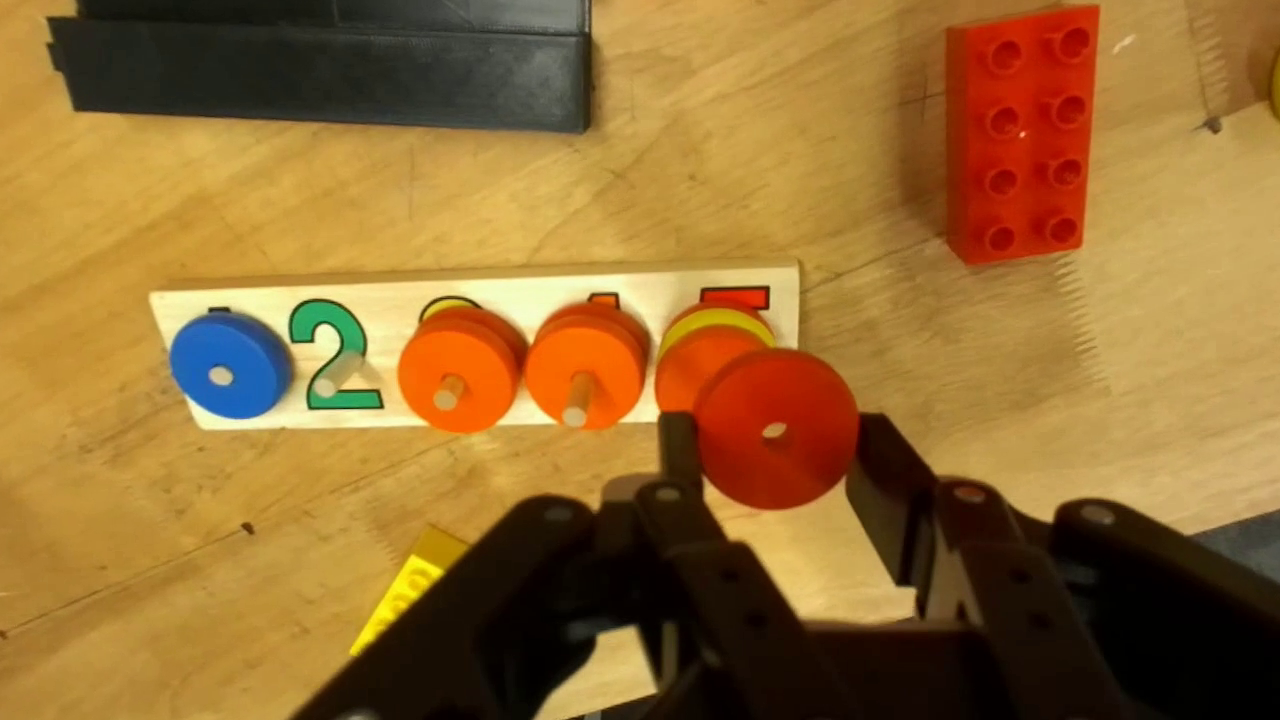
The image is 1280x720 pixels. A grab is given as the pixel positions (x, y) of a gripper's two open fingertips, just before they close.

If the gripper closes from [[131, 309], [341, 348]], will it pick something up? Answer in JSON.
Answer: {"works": false, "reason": "blocked"}

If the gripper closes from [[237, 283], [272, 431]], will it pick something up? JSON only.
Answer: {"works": true}

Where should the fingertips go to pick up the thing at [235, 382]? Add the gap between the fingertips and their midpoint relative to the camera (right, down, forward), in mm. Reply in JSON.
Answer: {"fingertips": [[169, 290], [302, 424]], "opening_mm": 59, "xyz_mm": [-134, -2, 243]}

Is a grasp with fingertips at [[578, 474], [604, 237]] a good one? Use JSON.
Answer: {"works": true}

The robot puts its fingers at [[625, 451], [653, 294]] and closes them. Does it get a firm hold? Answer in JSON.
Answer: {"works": false, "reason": "slips"}

